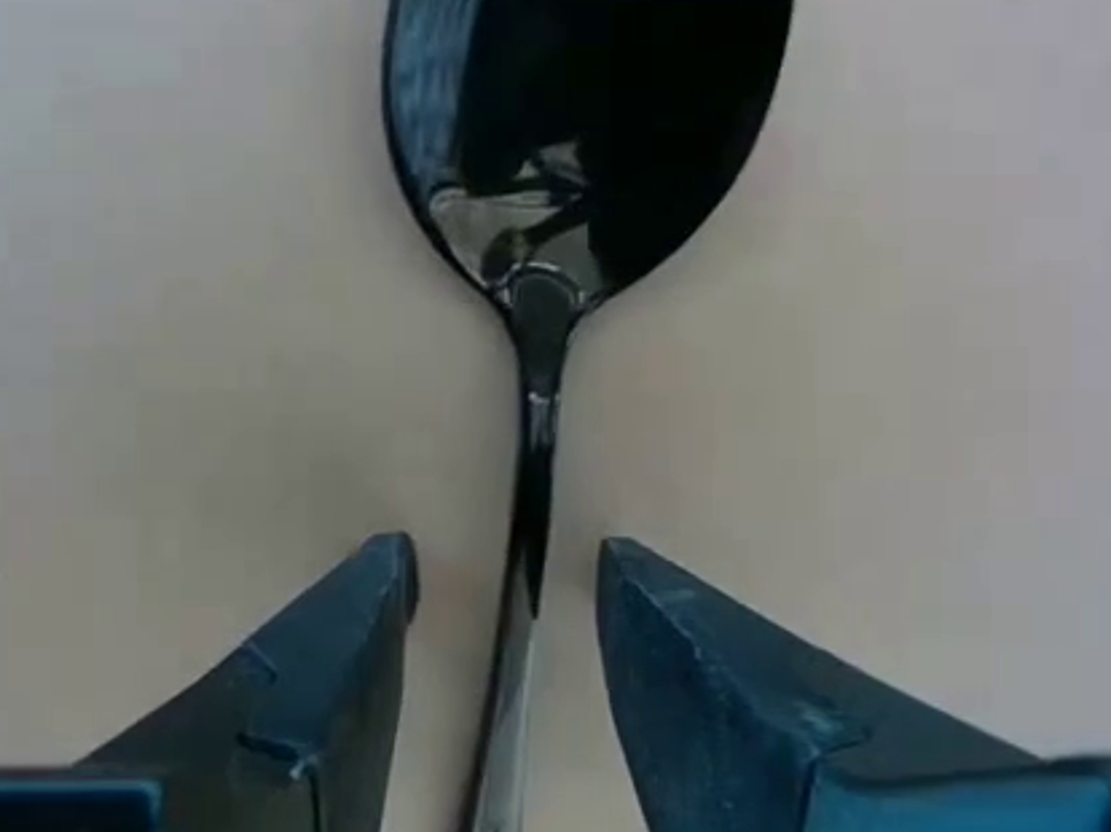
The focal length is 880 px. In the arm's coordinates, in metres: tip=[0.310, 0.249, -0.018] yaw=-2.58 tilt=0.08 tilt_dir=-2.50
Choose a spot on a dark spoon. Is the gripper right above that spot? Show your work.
Dark spoon: pixel (589, 95)
Going straight down, the gripper lands at: (520, 592)
Gap right in the picture ≈ 0.005 m
Gap up in the picture ≈ 0.057 m
Picture right, in the arm's axes = (cos(yaw), sin(yaw)) = (cos(-2.58), sin(-2.58)) = (-0.846, -0.533)
Picture up, in the arm's axes = (-sin(yaw), cos(yaw)) = (0.533, -0.846)
Move = gap right × picture right + gap up × picture up = 0.005 × (-0.846, -0.533) + 0.057 × (0.533, -0.846) = (0.026, -0.051) m
Target = tip + move = (0.310, 0.249) + (0.026, -0.051) = (0.336, 0.198) m
Length of the move = √(0.026² + (-0.051)²) = 0.057 m
Lined up (within 0.02 m)? 0.057 ≥ 0.02, so no
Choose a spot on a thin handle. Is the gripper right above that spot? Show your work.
Thin handle: pixel (521, 497)
Going straight down, the gripper lands at: (520, 592)
Gap right in the picture ≈ -0.001 m
Gap up in the picture ≈ 0.012 m
Picture right, in the arm's axes = (cos(yaw), sin(yaw)) = (cos(-2.58), sin(-2.58)) = (-0.846, -0.533)
Picture up, in the arm's axes = (-sin(yaw), cos(yaw)) = (0.533, -0.846)
Move = gap right × picture right + gap up × picture up = -0.001 × (-0.846, -0.533) + 0.012 × (0.533, -0.846) = (0.007, -0.010) m
Target = tip + move = (0.310, 0.249) + (0.007, -0.010) = (0.317, 0.239) m
Length of the move = √(0.007² + (-0.010)²) = 0.012 m
Lined up (within 0.02 m)? 0.012 < 0.02, so yes
